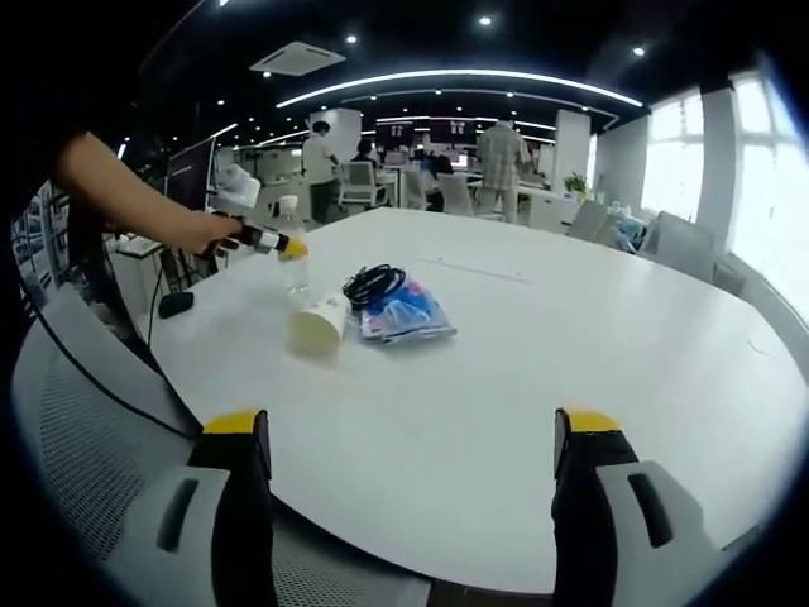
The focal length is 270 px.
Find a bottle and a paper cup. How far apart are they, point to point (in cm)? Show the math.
Bottle: at (291, 226), depth ≈ 42.2 cm
Paper cup: at (316, 328), depth ≈ 32.9 cm
Difference across the image ≈ 18.4 cm
Depth difference = 42.2 − 32.9 = 9.3 cm
Total distance = √(difference across the image² + depth difference²) = √(18.4² + 9.3²) = 20.6 cm
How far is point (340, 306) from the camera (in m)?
0.365
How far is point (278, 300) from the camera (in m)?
0.470
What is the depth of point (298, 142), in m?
4.972
